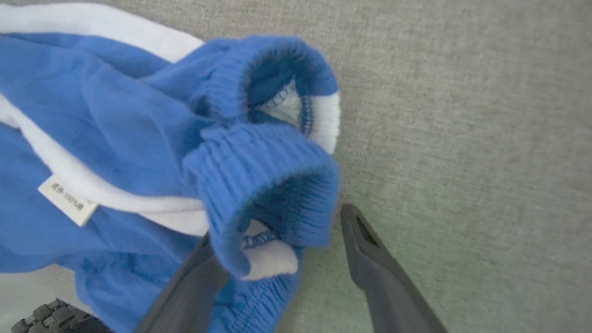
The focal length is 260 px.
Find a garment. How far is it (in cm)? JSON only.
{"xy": [219, 114], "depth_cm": 7.2}
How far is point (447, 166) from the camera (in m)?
0.097
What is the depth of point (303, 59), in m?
0.076
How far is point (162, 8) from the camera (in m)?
0.111
